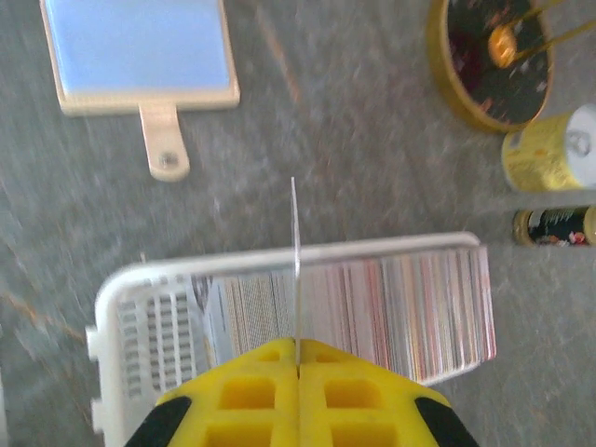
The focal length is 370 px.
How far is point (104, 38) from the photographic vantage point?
0.208 meters

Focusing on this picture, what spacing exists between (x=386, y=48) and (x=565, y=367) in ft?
1.293

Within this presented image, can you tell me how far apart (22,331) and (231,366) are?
0.596 ft

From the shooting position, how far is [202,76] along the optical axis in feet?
0.755

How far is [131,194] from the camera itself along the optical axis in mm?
218

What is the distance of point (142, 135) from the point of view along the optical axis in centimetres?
22.1

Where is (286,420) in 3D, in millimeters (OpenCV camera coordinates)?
(-2, 32, 58)

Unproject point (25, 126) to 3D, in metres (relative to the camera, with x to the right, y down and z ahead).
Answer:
(-0.150, -0.051, 0.196)

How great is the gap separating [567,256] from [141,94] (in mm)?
457

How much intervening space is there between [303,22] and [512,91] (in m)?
0.213

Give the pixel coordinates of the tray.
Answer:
[122,318]

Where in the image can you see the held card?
(297, 262)

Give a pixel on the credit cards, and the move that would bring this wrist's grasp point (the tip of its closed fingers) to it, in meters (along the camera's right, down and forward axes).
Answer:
[391,298], offset (0.056, 0.014, 0.137)

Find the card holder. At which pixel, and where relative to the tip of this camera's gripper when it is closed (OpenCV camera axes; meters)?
(141,47), offset (-0.096, -0.138, 0.122)

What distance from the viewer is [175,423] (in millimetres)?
57

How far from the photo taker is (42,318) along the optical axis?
0.647 feet

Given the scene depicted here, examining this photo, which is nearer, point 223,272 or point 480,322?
point 223,272

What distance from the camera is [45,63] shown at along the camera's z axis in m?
0.200

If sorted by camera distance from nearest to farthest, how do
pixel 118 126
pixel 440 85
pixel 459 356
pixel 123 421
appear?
pixel 123 421, pixel 118 126, pixel 459 356, pixel 440 85

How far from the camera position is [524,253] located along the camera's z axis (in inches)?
14.79
